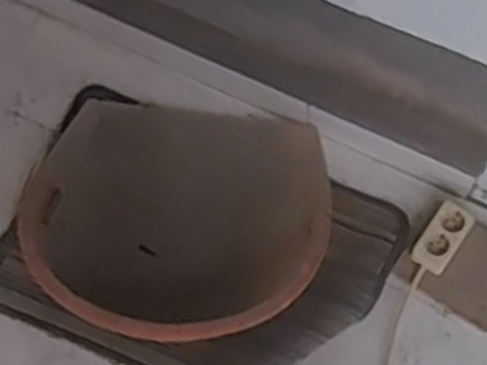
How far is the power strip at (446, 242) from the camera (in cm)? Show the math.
Endpoints: (462, 207), (422, 270)
Actual size ≈ 11.7 cm
Size in pixels = sqrt((462 - 422)^2 + (270 - 207)^2) = 75 px
Focal length ≈ 870 px
Distance = focal length * actual size / size in pixels = 870 * 11.7 / 75 = 135.7 cm
